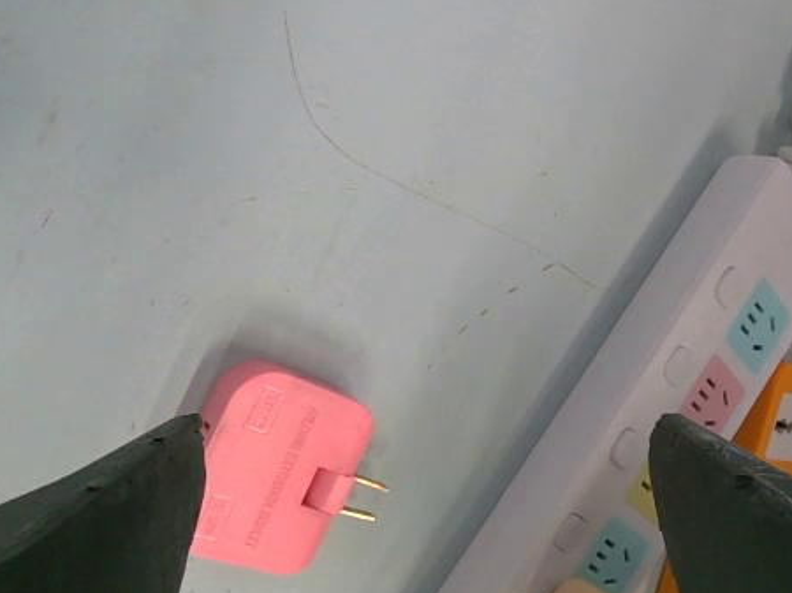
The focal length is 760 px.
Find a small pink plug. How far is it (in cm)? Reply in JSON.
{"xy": [280, 467], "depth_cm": 24.8}
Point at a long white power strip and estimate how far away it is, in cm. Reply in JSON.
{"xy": [669, 388], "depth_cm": 31.9}
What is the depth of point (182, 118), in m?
0.224
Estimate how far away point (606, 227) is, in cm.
32.2
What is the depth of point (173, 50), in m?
0.219
